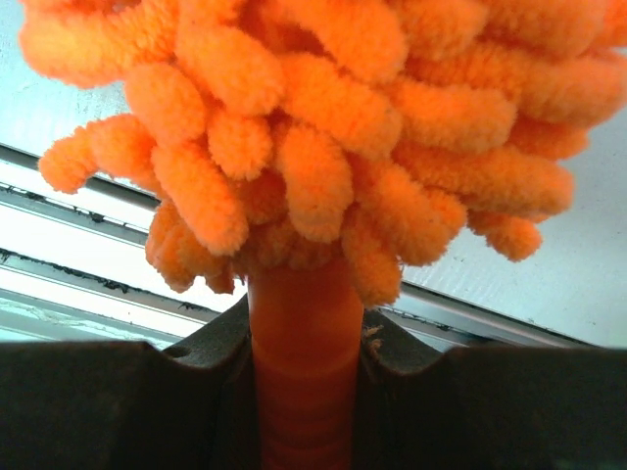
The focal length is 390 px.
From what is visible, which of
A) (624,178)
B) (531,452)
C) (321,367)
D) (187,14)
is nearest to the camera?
(531,452)

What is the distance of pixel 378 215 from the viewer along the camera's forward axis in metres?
0.059

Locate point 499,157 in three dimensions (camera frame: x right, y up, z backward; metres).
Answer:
(0.028, 0.012, -0.058)

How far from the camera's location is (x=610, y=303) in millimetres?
212

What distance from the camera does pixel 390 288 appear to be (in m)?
0.062

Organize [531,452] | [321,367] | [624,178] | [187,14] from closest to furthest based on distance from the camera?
1. [531,452]
2. [187,14]
3. [321,367]
4. [624,178]

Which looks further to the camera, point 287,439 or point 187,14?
point 287,439

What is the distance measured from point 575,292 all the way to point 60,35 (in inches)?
9.49

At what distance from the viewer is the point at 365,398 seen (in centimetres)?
7.1

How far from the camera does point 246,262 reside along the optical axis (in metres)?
0.068

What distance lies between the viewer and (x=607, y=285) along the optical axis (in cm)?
20.8

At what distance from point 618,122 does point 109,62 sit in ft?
0.676

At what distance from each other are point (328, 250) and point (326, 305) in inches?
0.47

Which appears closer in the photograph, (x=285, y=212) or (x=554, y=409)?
(x=554, y=409)

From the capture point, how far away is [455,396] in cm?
3.5

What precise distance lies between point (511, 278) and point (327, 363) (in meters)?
0.158

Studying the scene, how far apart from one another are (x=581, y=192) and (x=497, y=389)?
0.192 meters

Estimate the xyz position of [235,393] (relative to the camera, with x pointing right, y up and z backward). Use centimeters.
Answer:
(-1.2, -2.5, -6.2)

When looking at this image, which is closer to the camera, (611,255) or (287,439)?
(287,439)

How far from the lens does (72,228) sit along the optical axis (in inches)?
6.53

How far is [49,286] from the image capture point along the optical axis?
175 mm

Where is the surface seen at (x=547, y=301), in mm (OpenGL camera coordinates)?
(127, -33, -208)

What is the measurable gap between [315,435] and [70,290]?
146 mm
